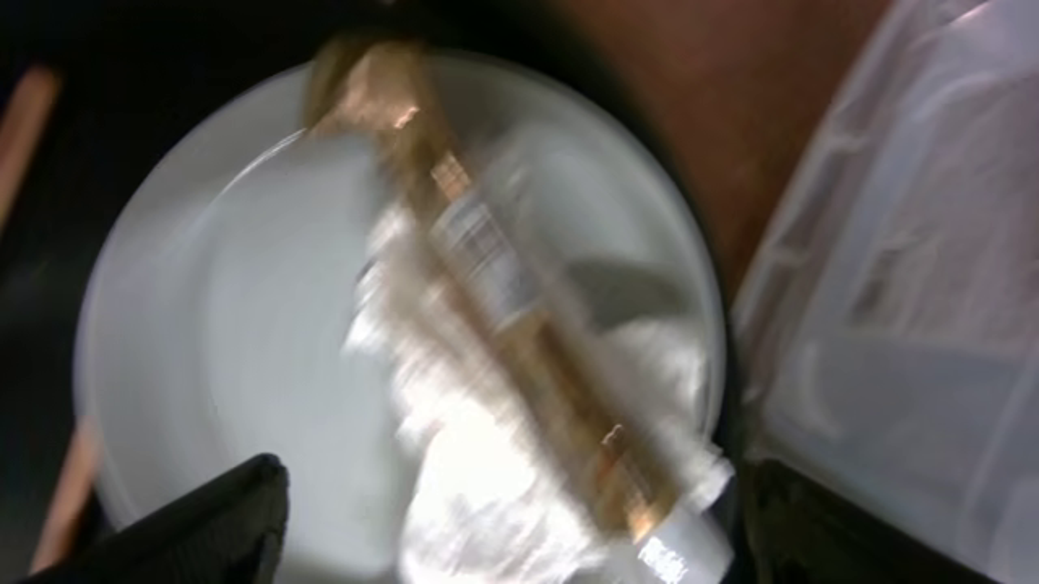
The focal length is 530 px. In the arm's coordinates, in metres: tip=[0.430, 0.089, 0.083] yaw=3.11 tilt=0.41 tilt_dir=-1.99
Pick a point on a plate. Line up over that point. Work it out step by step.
Plate: at (218, 378)
Going straight down, the gripper lands at: (487, 411)
Gap right in the picture ≈ -0.083 m
Gap up in the picture ≈ 0.001 m
Picture right, in the arm's axes = (cos(yaw), sin(yaw)) = (cos(3.11), sin(3.11)) = (-1.000, 0.032)
Picture up, in the arm's axes = (-sin(yaw), cos(yaw)) = (-0.032, -1.000)
Move = gap right · picture right + gap up · picture up = -0.083 · (-1.000, 0.032) + 0.001 · (-0.032, -1.000) = (0.083, -0.004) m
New position = tip + move = (0.430, 0.089) + (0.083, -0.004) = (0.513, 0.085) m
Distance to move = √(0.083² + (-0.004)²) = 0.083 m
Lined up before moving (within 0.02 m)? 0.083 ≥ 0.02, so no
